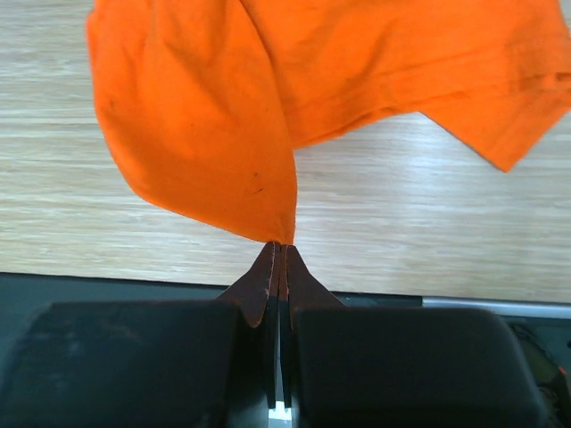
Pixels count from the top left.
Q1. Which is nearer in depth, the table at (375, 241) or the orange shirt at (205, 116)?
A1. The orange shirt sits closer.

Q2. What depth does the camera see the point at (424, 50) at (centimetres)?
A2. Looks like 22 centimetres.

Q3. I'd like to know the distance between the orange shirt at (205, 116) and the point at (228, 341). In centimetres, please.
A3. It's about 21 centimetres.

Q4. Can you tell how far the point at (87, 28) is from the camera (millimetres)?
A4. Approximately 236 millimetres.

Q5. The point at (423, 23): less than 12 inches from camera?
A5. Yes.

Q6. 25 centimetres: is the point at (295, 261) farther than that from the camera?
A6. No.

